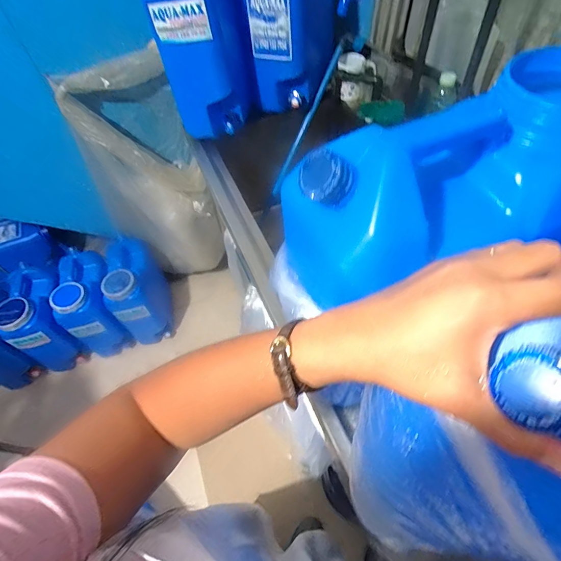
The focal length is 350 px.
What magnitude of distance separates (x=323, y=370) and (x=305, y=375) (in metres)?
0.015

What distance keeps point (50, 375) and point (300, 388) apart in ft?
5.714

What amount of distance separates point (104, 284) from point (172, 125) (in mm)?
644

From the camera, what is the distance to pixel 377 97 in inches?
40.22

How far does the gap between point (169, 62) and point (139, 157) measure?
382mm

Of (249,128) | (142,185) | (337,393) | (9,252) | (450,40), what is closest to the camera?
(337,393)

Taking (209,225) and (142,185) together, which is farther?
(209,225)

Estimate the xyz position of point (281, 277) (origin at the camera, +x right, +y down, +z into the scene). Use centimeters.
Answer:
(0.1, -0.3, 38.8)

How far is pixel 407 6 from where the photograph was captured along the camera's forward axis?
103.5 centimetres

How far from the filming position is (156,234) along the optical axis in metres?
1.462

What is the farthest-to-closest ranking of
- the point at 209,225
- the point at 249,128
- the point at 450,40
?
the point at 209,225
the point at 249,128
the point at 450,40

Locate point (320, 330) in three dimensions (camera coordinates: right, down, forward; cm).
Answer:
(2.7, 3.3, 23.0)

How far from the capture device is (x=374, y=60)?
1038 mm

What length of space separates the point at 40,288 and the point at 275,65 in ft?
3.866

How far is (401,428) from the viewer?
27.3 centimetres

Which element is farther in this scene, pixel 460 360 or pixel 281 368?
pixel 281 368

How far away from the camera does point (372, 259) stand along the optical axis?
10.66 inches

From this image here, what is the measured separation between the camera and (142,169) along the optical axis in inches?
46.64

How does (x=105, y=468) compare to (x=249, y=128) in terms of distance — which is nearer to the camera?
(x=105, y=468)

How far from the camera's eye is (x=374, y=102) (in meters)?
1.031

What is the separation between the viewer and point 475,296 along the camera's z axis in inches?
6.78

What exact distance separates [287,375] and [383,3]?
48.64 inches

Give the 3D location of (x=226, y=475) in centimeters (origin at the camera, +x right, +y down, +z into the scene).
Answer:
(-18.7, 67.1, 119.2)
